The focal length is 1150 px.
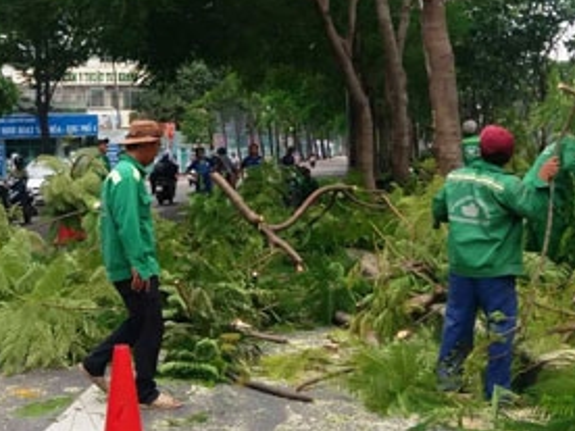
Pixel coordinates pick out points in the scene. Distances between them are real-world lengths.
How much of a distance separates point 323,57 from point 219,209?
48.0ft

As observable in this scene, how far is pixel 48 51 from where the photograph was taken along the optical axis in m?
38.9

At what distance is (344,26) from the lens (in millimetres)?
23502

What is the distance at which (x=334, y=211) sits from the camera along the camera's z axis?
12.7 m

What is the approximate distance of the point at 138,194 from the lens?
6.88 m

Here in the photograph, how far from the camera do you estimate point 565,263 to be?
904 cm

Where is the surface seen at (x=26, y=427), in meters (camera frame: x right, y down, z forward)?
(-1.50, 1.21, 6.66)

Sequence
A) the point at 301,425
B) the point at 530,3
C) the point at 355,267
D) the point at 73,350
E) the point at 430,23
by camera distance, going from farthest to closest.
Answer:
1. the point at 530,3
2. the point at 430,23
3. the point at 355,267
4. the point at 73,350
5. the point at 301,425

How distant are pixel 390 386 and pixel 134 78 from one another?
22.7 metres

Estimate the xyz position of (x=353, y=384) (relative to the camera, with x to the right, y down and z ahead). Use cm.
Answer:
(41, 106, 744)

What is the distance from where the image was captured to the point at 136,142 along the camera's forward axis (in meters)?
6.99

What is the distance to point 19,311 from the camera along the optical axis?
8382 millimetres

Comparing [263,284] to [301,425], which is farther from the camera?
[263,284]

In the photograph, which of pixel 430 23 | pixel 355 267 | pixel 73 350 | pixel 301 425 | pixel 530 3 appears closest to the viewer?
pixel 301 425

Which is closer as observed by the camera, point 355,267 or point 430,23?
point 355,267

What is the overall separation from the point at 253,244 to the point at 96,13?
33.6 ft

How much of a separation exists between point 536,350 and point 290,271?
3661mm

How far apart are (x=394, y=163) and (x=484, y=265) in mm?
13629

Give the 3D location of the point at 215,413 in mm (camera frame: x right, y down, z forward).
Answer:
(-436, 1181, 7050)

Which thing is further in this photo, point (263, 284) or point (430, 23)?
point (430, 23)

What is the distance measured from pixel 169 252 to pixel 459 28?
18.0 meters

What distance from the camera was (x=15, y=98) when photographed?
46705 mm

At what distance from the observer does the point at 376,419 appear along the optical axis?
22.4ft
